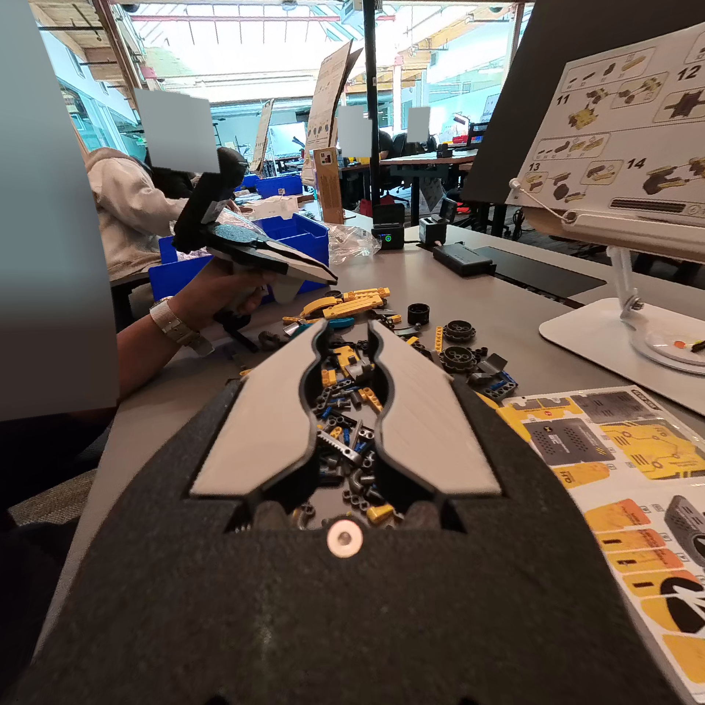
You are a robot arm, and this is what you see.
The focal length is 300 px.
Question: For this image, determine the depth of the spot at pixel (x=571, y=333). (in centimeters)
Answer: Approx. 35 centimeters

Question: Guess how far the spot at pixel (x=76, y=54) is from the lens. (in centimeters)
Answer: Approx. 458 centimeters

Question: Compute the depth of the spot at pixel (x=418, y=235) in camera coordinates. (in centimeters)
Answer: Approx. 78 centimeters

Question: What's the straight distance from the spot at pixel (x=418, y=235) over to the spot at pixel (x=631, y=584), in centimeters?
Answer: Approx. 75 centimeters

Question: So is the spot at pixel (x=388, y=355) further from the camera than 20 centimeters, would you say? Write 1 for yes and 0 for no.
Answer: 0

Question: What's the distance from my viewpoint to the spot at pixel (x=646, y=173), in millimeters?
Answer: Approx. 233 millimeters

